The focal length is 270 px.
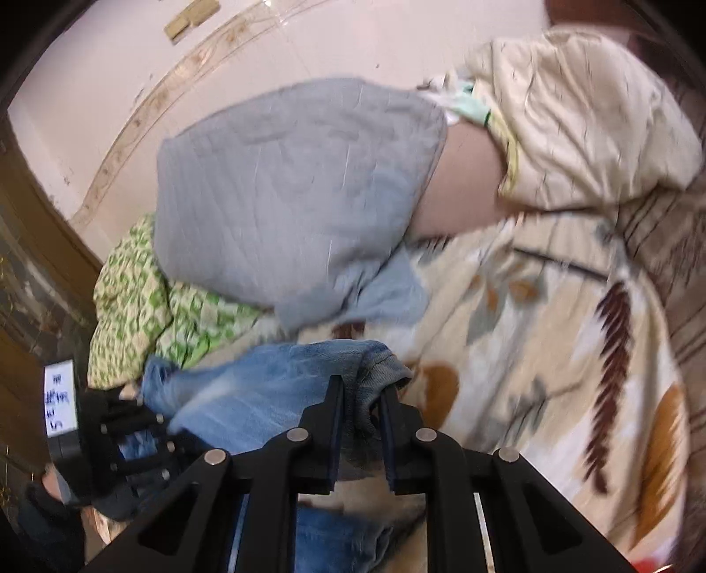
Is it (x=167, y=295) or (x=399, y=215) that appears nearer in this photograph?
(x=399, y=215)

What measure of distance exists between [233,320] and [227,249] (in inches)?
6.05

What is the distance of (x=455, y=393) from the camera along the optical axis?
25.4 cm

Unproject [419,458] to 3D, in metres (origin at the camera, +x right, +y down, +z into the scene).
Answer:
(0.018, 0.043, 0.070)

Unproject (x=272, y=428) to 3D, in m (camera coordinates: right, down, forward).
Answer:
(-0.049, 0.067, 0.140)

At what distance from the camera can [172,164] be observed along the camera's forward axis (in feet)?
1.354

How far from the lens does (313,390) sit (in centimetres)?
13.4

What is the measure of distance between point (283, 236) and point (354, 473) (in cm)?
27.7

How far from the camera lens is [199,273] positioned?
1.288ft

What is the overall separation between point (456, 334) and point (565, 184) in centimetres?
27.7

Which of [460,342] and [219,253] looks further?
[219,253]

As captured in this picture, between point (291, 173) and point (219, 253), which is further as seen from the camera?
point (219, 253)

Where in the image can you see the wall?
[133, 66]

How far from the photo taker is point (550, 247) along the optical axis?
296 millimetres

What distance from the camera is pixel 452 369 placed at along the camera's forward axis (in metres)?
0.270

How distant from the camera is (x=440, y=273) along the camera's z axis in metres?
0.358

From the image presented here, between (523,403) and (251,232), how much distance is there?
1.233 feet

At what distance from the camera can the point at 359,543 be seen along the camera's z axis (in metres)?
0.155
